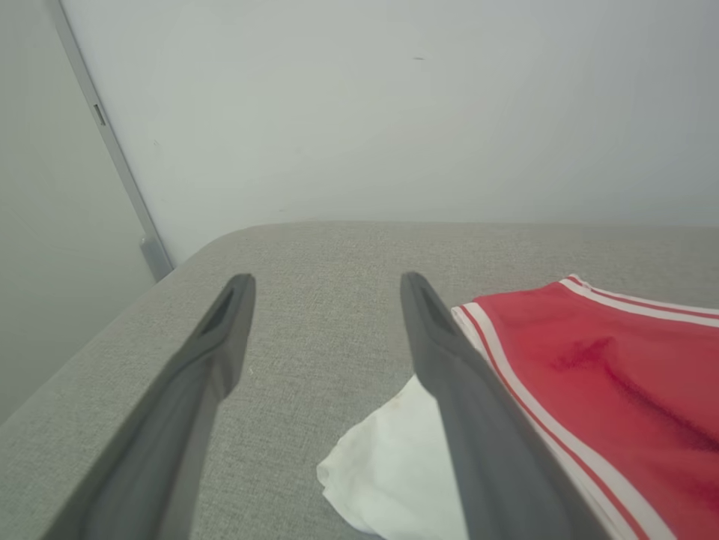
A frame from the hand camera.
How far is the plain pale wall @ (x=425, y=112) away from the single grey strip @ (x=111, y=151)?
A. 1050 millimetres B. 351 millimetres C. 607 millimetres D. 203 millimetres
C.
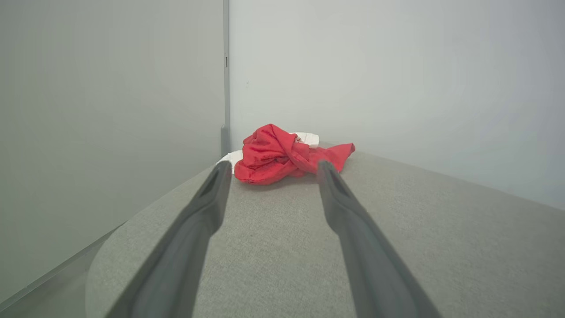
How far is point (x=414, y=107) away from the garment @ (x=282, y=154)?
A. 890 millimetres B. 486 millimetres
B.
